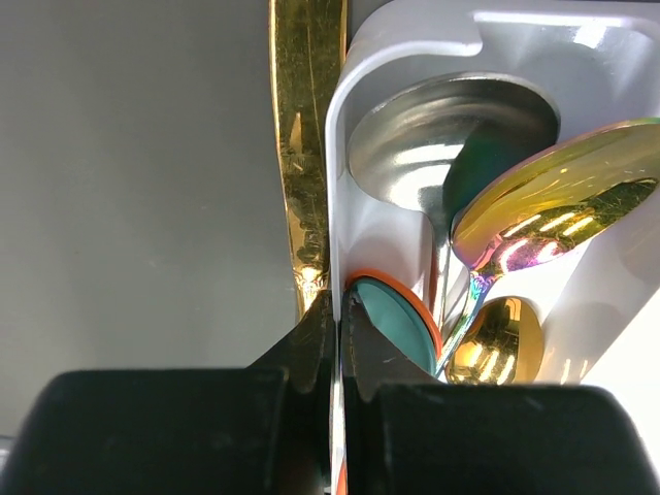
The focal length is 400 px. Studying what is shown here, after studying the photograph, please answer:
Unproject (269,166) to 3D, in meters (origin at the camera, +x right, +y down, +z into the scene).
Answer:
(-0.020, -0.025, 0.123)

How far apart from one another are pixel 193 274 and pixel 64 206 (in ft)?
0.17

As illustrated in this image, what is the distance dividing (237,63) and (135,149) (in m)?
0.04

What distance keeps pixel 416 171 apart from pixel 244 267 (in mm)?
78

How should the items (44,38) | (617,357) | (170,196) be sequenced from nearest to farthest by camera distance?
(44,38) → (170,196) → (617,357)

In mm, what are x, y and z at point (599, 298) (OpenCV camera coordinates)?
(93, 18, 140)

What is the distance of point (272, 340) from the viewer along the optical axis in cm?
18.8

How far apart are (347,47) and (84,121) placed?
3.20 inches

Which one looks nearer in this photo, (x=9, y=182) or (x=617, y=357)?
(x=9, y=182)

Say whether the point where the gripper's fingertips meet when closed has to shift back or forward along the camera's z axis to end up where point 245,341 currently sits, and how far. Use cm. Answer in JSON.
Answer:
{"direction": "forward", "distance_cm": 4.1}

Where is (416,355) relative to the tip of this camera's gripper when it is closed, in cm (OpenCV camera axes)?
(2.6, 1.6, -1.7)

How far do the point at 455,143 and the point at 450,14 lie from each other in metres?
0.03

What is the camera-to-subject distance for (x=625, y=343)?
6.20 inches

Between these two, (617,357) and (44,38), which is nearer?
(44,38)

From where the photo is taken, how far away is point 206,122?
0.12 m

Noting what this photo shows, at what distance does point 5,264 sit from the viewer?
16.8 cm

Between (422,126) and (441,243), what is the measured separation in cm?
4.4

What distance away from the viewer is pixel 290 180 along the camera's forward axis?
12.0 centimetres

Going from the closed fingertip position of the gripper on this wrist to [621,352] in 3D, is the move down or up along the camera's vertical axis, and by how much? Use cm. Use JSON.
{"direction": "down", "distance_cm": 2.3}

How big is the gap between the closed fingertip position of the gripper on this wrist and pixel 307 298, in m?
0.01

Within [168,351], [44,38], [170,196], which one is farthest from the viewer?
[168,351]

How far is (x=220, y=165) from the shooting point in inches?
4.91

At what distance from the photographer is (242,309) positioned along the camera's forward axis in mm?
174

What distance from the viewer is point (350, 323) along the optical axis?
0.11m

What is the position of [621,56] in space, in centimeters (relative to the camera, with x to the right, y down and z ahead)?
(6.6, -4.4, 9.2)

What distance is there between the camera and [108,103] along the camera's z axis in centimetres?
11.4

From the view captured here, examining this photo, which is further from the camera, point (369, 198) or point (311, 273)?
point (311, 273)
